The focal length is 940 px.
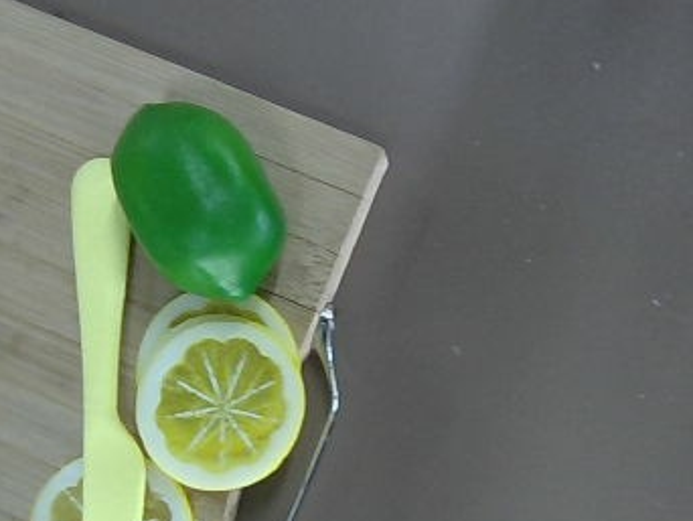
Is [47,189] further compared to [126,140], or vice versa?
[47,189]

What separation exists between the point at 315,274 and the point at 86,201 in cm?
8.7

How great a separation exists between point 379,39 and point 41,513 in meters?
0.217

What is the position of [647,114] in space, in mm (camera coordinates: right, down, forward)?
(114, -55, 352)

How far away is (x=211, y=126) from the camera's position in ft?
1.038

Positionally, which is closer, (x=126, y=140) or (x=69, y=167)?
(x=126, y=140)

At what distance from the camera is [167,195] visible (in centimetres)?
30.9

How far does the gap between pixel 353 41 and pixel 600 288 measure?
0.440 feet

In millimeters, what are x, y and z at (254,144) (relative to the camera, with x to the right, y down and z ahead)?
(-34, -42, 355)

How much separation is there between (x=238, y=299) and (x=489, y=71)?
5.19 inches

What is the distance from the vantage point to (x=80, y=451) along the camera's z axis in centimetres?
34.8

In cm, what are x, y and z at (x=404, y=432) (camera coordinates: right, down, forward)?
(2.2, 6.5, 34.8)

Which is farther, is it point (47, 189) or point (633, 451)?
point (47, 189)

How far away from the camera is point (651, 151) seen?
35.0 cm

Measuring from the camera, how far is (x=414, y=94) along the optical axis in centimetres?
36.4

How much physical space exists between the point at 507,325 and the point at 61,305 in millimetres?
166

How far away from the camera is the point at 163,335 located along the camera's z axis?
337 millimetres

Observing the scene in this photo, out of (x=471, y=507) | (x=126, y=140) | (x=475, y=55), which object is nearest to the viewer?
(x=126, y=140)

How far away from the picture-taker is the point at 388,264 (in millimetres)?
357

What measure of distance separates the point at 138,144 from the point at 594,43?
0.173 metres

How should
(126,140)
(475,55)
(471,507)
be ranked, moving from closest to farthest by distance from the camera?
1. (126,140)
2. (471,507)
3. (475,55)

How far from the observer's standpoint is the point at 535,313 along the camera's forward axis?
0.347 m

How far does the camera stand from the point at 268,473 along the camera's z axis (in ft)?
1.054
